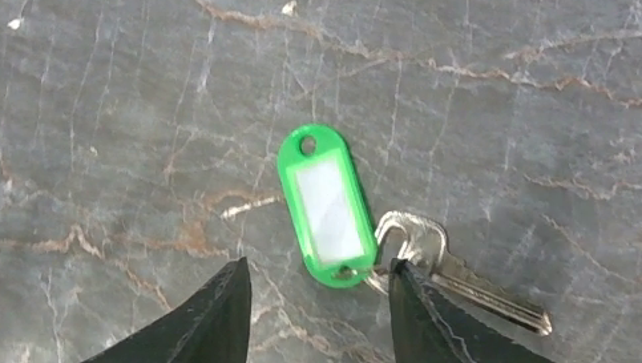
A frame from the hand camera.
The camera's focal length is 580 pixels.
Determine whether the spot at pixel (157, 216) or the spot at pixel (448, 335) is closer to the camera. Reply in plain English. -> The closer one is the spot at pixel (448, 335).
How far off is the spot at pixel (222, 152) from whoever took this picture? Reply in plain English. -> Approximately 18.2cm.
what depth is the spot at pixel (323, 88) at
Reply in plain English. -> Maybe 17.3cm.
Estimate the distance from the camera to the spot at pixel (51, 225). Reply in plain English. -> Maybe 20.1cm.
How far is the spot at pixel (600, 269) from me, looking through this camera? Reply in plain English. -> Around 14.7cm.
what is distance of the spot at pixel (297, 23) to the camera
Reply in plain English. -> I'd say 17.6cm.
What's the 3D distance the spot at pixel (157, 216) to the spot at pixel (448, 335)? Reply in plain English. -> roughly 12.2cm
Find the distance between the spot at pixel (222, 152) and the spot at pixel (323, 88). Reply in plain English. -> 3.8cm or so.
